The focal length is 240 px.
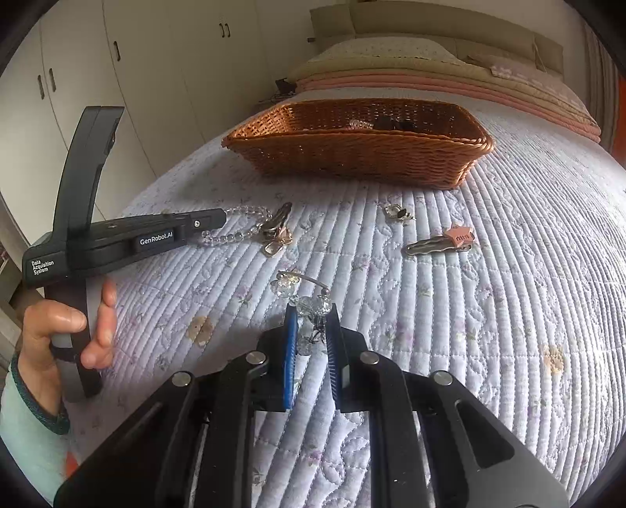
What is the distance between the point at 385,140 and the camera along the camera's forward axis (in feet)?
0.566

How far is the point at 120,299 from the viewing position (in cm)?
17.8

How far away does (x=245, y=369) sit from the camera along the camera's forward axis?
7.4 centimetres

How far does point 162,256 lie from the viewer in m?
0.209

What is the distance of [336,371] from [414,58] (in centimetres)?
119.3

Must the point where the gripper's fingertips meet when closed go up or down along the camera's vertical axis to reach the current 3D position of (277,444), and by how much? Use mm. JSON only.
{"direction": "down", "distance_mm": 56}

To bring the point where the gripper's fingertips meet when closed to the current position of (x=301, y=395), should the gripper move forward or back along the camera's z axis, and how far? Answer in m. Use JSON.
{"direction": "back", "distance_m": 0.021}

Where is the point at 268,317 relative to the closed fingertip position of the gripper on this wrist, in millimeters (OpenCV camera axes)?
(-28, 3, 16)

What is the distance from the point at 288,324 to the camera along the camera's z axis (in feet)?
0.335

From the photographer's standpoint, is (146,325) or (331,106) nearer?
(146,325)

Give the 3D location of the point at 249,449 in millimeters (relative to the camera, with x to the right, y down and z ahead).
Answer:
(-17, 52, 47)

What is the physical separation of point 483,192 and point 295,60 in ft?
6.484

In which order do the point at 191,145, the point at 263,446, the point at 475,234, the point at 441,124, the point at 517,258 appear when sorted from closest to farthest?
the point at 263,446, the point at 517,258, the point at 475,234, the point at 441,124, the point at 191,145

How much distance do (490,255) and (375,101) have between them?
271mm

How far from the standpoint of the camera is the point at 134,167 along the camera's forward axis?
85.3cm

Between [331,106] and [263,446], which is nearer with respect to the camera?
[263,446]

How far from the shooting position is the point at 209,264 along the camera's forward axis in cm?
18.9

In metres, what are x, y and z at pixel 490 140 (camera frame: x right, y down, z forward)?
(0.154, -0.098, 0.149)

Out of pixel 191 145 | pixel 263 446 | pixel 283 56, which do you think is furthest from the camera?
pixel 283 56

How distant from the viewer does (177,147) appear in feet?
3.509

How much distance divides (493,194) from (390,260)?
15.7cm

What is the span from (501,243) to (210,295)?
0.758 ft

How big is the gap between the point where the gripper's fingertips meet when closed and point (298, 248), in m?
0.070

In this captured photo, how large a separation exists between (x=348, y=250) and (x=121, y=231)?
0.150m

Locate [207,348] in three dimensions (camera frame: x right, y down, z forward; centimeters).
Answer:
(-6.5, 5.9, 13.3)

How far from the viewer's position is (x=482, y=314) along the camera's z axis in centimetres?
11.7

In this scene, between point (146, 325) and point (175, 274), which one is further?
point (175, 274)
